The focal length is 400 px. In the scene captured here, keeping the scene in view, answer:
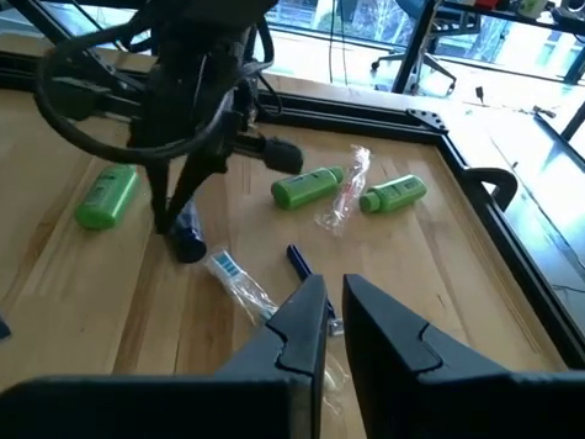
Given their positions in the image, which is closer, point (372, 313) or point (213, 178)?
point (372, 313)

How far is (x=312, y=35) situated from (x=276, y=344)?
148.68 inches

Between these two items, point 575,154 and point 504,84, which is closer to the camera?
point 575,154

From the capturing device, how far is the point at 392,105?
71.7 cm

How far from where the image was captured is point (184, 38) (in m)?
0.26

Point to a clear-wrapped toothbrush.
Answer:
[238,281]

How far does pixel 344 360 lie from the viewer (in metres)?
0.34

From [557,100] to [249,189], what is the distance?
3907 mm

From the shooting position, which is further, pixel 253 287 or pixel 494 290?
pixel 494 290

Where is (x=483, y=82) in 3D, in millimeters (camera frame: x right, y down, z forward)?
(1678, -1207, 3439)

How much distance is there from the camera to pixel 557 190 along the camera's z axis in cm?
238.7

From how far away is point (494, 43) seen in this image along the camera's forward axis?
3.41 meters

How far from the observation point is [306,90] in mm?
708

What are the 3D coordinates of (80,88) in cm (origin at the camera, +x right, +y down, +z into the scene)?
(-14.0, -8.7, 26.4)

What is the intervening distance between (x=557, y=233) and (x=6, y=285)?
7.767 ft

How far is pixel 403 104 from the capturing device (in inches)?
28.81

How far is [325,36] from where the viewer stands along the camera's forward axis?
11.367 ft

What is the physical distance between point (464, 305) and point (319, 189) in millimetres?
206
